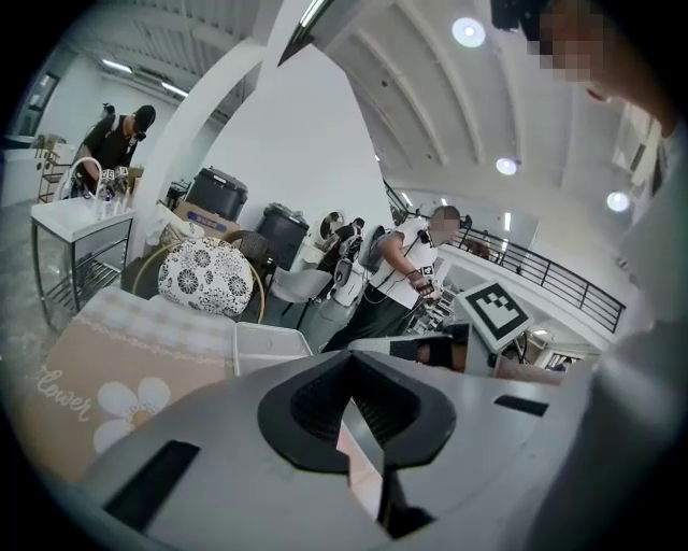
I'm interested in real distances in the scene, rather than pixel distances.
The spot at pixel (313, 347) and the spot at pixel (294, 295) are 0.72 m apart.
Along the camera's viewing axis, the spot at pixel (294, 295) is 1.23 m out.
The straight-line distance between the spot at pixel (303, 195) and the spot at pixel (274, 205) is 0.77 m.
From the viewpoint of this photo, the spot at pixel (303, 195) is 2.32 m away.
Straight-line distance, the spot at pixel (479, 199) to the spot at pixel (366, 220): 4.47 m.
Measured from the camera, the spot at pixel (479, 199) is 4.33 m away.
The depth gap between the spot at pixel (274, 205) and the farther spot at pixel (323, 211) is 0.94 m.
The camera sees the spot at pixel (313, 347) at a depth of 1.62 m.
